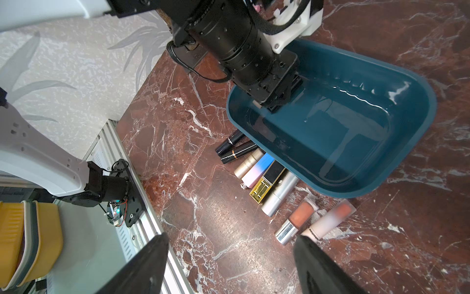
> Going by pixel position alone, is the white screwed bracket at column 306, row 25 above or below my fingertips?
above
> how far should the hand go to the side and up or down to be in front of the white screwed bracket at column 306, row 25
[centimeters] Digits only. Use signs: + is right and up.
(9.7, 12.5)
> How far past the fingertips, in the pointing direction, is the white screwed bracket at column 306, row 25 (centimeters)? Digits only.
19.4
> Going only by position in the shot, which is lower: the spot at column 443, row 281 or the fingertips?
the spot at column 443, row 281
